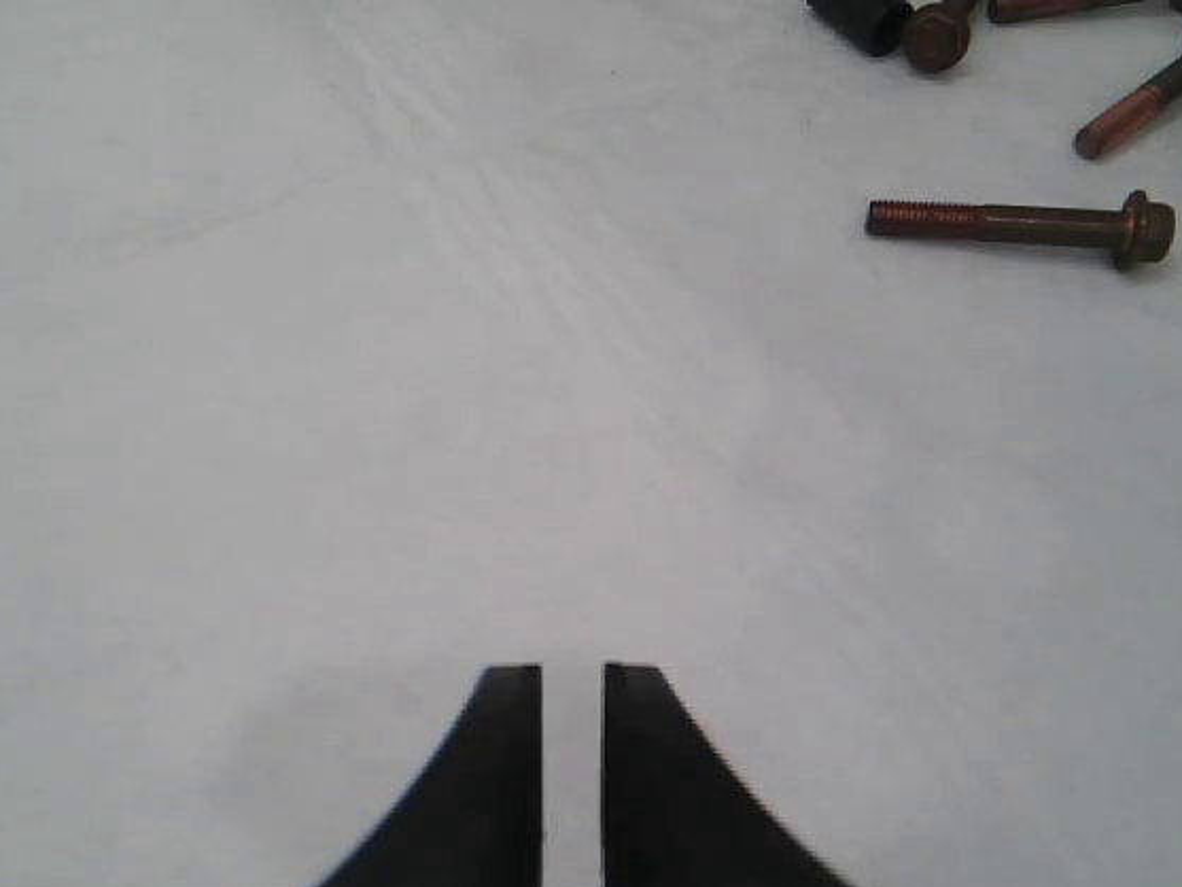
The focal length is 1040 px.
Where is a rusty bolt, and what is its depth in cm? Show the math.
Location: (939, 51)
Opposite edges: (905, 37), (970, 37)
Size in pixels = 970 - 905 = 65 px
Real size ≈ 1.9 cm
Distance = focal length * real size / size in pixels = 1040 * 1.9 / 65 = 30.4 cm
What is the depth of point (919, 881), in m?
0.182
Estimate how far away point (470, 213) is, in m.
0.286
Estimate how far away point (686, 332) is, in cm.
26.0
